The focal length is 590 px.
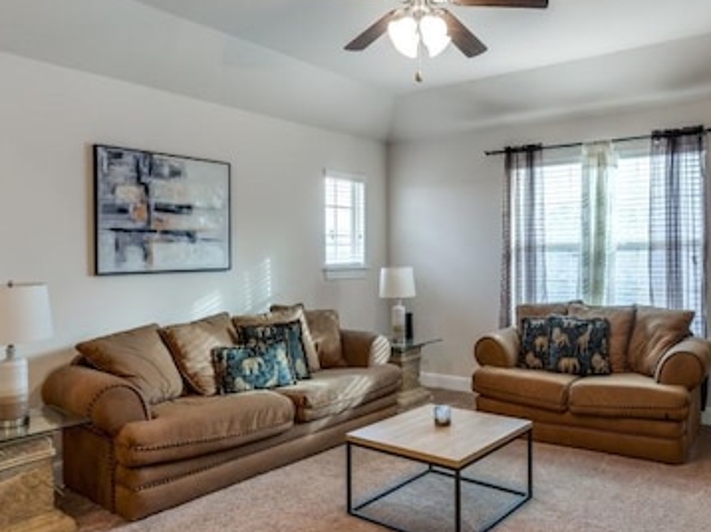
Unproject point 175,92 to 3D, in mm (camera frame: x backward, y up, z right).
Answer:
(-4425, 1234, -1217)

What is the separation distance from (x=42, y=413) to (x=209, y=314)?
1.41m

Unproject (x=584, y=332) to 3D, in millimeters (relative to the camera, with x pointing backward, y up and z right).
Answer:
(-4197, -496, 1723)

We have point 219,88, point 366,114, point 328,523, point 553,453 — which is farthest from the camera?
point 366,114

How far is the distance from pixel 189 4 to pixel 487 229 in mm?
3087

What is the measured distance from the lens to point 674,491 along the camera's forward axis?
3.07m

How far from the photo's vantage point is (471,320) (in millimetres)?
5609

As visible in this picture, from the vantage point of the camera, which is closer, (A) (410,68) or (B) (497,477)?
(B) (497,477)

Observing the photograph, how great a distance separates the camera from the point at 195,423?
3.38 metres

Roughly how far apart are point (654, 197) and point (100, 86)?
4.01 m

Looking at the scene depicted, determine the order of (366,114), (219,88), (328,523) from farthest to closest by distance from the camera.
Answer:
1. (366,114)
2. (219,88)
3. (328,523)

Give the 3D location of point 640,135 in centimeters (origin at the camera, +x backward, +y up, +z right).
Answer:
(-446, 106, 233)

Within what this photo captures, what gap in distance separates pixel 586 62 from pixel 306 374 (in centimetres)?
310

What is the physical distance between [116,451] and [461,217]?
11.5 ft

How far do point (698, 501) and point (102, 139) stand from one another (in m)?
4.14

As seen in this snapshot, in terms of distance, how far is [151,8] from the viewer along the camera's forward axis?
3.72 m

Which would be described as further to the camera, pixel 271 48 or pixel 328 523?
pixel 271 48

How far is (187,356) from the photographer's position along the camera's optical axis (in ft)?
13.2

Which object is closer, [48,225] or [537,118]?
[48,225]

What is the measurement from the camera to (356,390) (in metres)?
4.27

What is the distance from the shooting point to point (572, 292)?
491 centimetres

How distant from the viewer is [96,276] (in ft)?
13.4

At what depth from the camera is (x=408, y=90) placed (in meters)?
5.32
